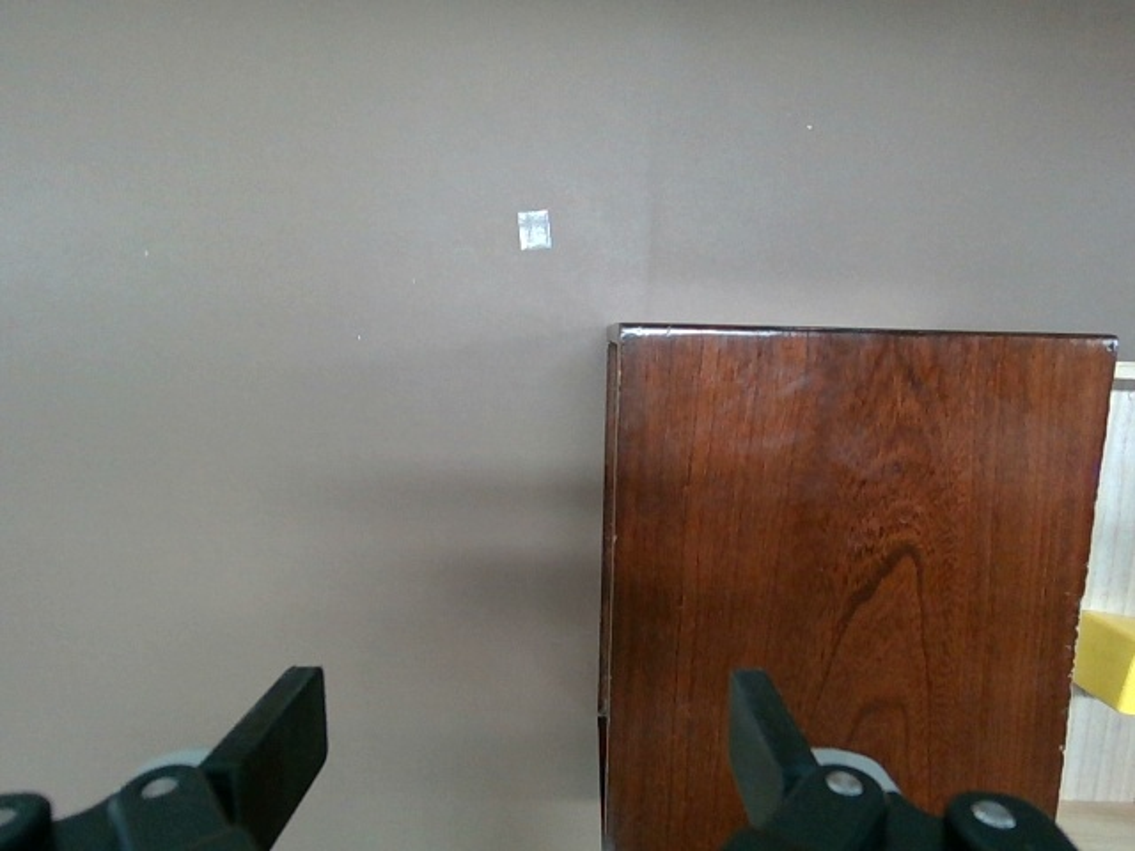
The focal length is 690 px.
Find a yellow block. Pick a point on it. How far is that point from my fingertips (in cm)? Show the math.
Where the fingertips would meet: pixel (529, 692), depth ≈ 16.4 cm
Yellow block: pixel (1105, 651), depth ≈ 43.9 cm
Ahead = object depth - fingertip depth = 43.9 - 16.4 = 27.5 cm
Right of the fingertips ≈ 35.4 cm
Down from the fingertips ≈ 7.9 cm
Straight-line distance = sqrt(ahead^2 + right^2 + down^2) = sqrt(27.5^2 + 35.4^2 + 7.9^2) = 45.5 cm
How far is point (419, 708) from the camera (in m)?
0.591
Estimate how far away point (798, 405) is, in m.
0.351
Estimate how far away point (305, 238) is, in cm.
53.9
